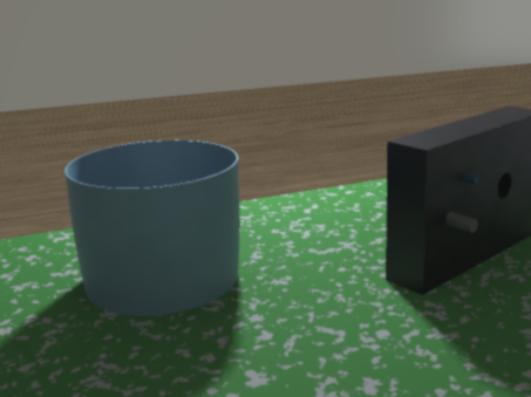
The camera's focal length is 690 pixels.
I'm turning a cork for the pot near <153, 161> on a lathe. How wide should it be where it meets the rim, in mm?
142 mm
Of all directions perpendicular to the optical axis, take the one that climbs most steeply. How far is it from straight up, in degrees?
19 degrees
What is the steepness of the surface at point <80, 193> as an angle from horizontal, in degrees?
90 degrees
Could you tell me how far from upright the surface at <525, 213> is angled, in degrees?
0 degrees
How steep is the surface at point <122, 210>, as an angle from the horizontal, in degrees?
90 degrees
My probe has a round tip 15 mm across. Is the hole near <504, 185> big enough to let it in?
yes
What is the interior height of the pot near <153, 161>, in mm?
105 mm
